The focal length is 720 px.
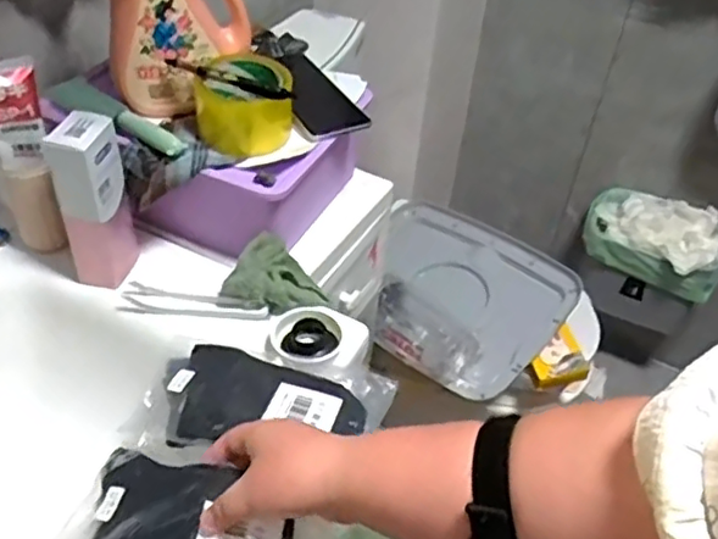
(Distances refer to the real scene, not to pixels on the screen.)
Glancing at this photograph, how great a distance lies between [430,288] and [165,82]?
1.967 ft

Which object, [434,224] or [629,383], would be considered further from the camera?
[629,383]

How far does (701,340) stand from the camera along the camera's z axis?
1.790 meters

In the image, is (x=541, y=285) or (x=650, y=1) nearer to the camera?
(x=541, y=285)

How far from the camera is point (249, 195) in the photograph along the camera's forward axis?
0.714 metres

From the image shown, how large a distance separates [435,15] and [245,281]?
753mm

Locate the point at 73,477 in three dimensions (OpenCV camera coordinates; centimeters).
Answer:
(-28.1, 20.5, 71.0)

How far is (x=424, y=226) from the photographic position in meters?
1.306

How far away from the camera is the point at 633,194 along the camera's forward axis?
1612 mm

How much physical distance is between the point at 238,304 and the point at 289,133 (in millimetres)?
191

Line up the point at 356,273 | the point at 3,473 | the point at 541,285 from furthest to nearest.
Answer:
the point at 541,285 > the point at 356,273 > the point at 3,473

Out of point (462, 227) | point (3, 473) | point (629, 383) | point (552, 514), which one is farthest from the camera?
point (629, 383)

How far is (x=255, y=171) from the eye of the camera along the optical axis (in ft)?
2.378

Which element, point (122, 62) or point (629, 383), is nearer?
point (122, 62)

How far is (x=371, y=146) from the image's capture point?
157.4 cm

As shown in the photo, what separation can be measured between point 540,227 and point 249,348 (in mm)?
1316

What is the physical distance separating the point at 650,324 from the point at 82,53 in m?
1.332

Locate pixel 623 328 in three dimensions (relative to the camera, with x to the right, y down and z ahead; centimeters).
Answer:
(63.3, 14.1, 172.6)

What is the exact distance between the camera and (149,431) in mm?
622

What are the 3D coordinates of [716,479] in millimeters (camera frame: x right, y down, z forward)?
(146, 86, 295)

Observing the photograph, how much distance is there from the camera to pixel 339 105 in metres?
0.851

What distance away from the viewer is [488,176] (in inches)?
68.07

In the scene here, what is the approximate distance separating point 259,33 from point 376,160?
0.712m
